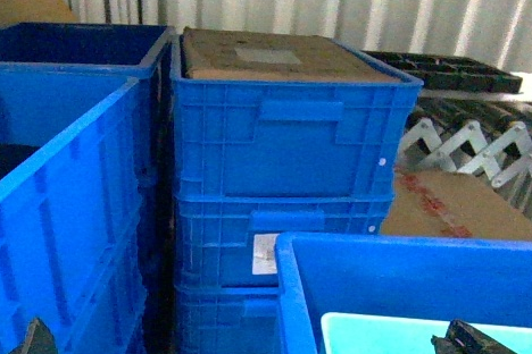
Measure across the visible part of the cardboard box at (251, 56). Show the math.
True size ≈ 28.0 cm
Edges: (185, 53), (367, 64)
Apparent size = √((367 − 185)² + (64 − 53)²) = 182 px
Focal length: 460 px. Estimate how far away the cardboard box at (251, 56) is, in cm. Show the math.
Depth = focal length × true size / apparent size = 460 × 28.0 / 182 = 70.8 cm
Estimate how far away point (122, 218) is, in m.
0.555
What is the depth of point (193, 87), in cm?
56.1
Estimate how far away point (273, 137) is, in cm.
59.8
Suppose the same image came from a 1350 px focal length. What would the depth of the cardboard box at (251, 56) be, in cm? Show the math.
Depth = focal length × true size / apparent size = 1350 × 28.0 / 182 = 207.7 cm
